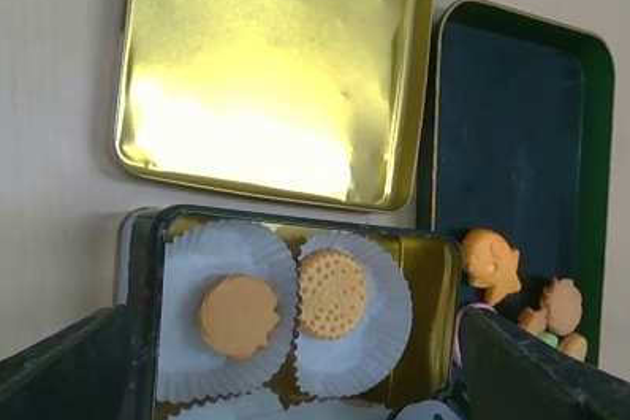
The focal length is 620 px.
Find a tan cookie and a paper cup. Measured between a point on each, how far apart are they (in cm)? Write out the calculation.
Tan cookie: pixel (334, 286), depth ≈ 33.6 cm
Paper cup: pixel (193, 373), depth ≈ 29.3 cm
Difference in the image plane ≈ 7.8 cm
Depth difference = 33.6 − 29.3 = 4.3 cm
Straight-line distance = √(difference in the image plane² + depth difference²) = √(7.8² + 4.3²) = 8.9 cm
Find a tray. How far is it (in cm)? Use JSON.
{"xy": [277, 43], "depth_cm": 32.4}
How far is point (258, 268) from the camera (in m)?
0.308
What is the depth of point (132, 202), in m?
0.289
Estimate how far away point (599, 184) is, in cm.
46.5
